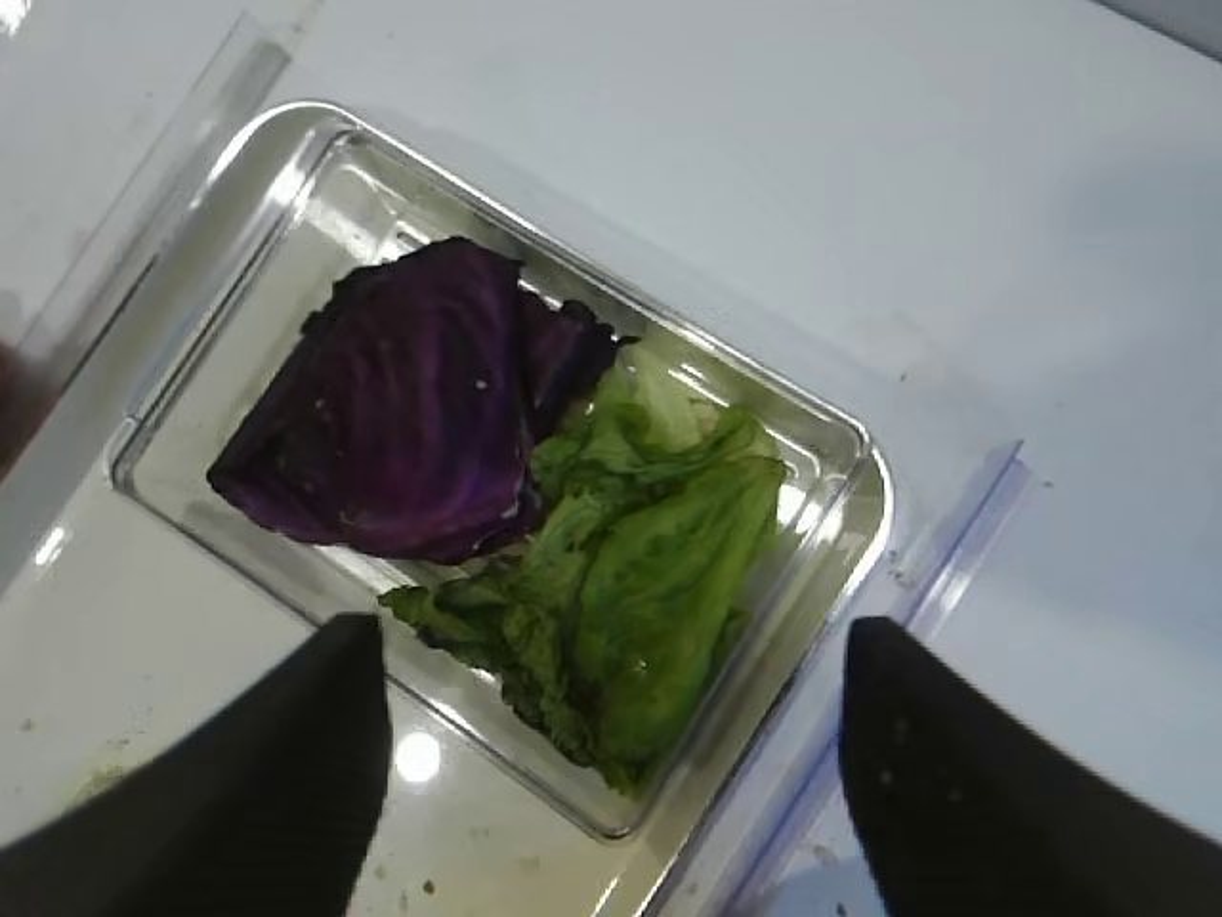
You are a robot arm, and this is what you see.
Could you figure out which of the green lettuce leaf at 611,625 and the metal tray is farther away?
metal tray
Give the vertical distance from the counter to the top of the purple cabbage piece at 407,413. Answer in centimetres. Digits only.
4.6
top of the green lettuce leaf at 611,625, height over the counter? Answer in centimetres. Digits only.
4.0
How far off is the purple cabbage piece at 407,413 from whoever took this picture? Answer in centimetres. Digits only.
28.2
